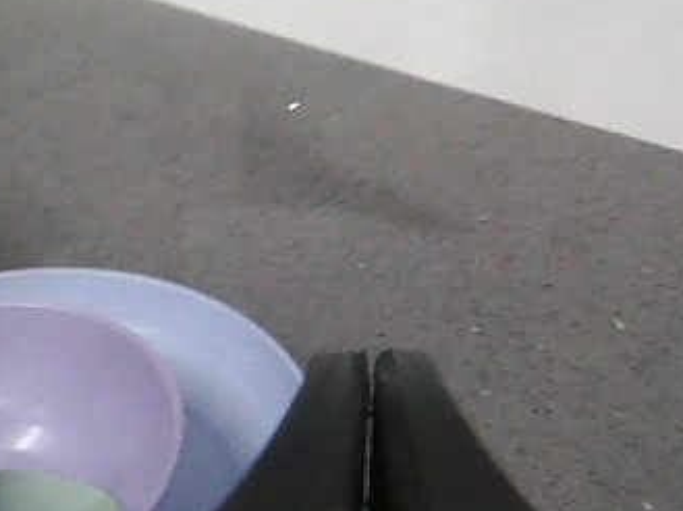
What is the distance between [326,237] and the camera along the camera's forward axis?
21.61 inches

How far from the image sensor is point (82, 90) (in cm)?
66.1

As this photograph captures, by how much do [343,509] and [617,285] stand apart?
467mm

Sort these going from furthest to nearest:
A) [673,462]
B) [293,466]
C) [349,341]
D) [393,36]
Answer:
[393,36] > [349,341] > [673,462] > [293,466]

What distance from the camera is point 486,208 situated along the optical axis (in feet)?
1.90

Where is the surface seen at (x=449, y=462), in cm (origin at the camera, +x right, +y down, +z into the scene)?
(0.9, 1.8, 9.2)

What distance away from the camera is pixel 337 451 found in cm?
9.4

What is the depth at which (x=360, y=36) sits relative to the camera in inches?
27.99

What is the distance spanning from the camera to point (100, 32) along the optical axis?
0.73 metres

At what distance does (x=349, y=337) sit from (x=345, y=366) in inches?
14.66

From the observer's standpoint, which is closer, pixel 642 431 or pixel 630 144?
pixel 642 431

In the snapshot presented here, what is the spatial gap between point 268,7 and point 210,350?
368 millimetres

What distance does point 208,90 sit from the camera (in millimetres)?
670

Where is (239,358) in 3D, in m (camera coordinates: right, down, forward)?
(-0.042, 0.043, 0.433)

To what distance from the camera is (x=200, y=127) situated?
634 mm

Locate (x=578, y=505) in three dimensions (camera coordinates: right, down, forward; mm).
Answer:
(93, 98, 413)

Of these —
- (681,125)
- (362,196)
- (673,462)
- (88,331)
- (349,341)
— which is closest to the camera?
(88,331)

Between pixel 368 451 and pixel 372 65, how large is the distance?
63.2 cm

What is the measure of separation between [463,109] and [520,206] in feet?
0.38

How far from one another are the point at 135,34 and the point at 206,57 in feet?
0.20

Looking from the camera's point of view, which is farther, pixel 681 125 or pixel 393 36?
pixel 393 36

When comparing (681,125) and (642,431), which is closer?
(642,431)

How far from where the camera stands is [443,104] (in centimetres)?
67.2
